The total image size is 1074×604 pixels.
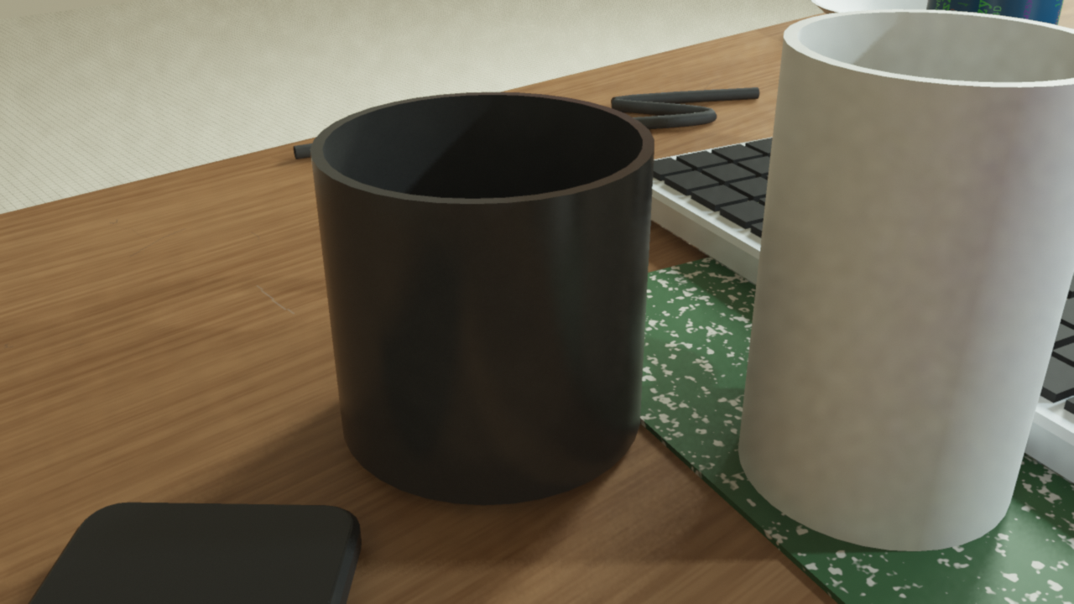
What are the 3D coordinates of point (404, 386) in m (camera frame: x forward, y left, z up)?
(0.243, 0.032, -0.021)

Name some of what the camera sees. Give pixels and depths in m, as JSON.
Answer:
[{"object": "mug", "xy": [487, 291], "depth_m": 0.226}]

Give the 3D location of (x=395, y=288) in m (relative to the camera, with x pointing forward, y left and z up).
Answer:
(0.230, 0.033, 0.003)

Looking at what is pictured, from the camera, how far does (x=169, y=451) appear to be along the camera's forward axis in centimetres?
27.8

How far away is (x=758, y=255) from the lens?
356 mm

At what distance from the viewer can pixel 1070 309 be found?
0.310m

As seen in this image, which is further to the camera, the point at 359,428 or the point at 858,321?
the point at 359,428

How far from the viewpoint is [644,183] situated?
241 millimetres

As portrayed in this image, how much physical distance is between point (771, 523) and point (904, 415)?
0.046 metres

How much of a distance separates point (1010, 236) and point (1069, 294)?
0.144m

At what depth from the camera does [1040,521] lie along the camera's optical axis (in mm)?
248

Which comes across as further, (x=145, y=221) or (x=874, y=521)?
(x=145, y=221)

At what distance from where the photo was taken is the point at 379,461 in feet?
0.854

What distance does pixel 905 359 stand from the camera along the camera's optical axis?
21.5 cm

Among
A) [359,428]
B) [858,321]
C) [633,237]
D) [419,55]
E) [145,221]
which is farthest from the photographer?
[419,55]

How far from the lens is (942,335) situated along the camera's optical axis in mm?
211

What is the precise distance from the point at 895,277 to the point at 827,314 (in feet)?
0.060
